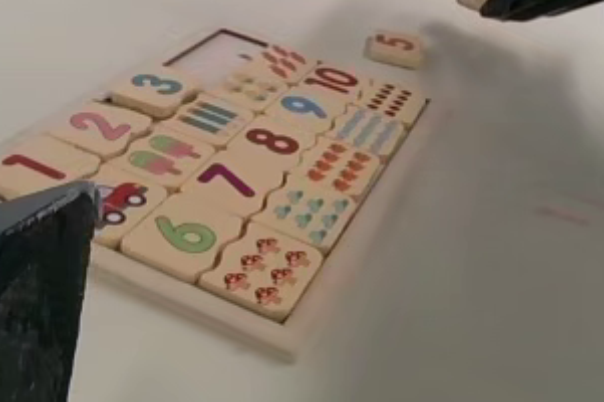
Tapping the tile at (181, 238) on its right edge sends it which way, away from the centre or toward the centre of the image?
away from the centre
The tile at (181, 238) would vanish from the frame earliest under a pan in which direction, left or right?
right
